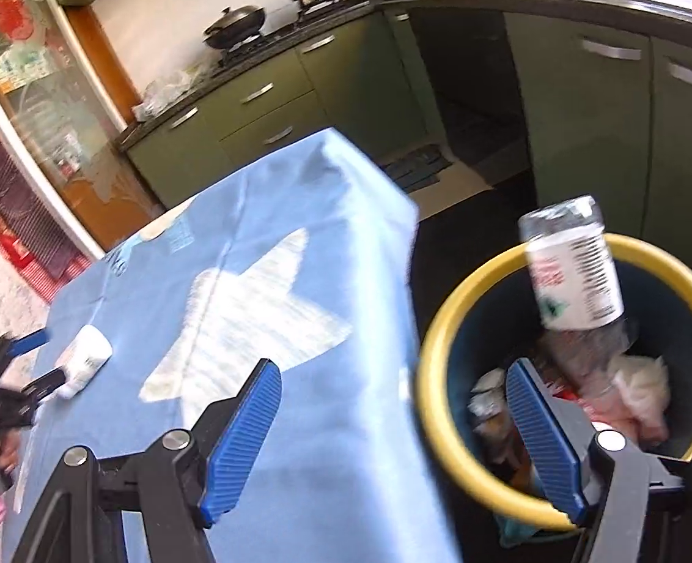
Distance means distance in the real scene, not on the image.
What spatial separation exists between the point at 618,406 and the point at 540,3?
0.670 meters

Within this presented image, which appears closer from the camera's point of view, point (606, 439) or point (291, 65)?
point (606, 439)

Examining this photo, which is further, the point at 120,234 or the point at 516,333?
the point at 120,234

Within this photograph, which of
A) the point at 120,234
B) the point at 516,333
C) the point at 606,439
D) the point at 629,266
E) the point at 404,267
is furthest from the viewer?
the point at 120,234

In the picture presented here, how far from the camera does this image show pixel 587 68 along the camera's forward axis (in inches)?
18.72

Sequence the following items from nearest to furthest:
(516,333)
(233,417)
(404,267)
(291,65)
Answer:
(233,417)
(516,333)
(404,267)
(291,65)

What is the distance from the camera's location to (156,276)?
1.445 feet

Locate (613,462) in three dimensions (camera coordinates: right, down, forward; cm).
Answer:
(5.4, 3.9, 5.7)

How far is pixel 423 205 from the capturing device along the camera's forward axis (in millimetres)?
1441

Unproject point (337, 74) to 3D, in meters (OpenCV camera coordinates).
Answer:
(-0.056, -0.865, 1.412)

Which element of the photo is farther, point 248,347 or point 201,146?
point 201,146

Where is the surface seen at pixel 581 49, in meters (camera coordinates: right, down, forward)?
(0.391, -0.401, 0.457)

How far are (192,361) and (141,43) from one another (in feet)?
6.735

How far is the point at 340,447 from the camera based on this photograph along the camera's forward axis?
19.2 cm

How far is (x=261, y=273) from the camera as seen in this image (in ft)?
1.107

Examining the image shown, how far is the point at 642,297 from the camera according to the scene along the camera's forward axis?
0.242 metres

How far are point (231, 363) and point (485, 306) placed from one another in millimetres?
209

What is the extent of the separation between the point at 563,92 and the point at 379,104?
1.073m

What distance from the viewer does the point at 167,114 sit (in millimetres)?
1363

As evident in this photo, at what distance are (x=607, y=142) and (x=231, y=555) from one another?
783 mm

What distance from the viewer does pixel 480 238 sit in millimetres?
1185

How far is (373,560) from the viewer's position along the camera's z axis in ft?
0.474

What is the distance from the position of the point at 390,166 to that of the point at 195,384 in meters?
1.627
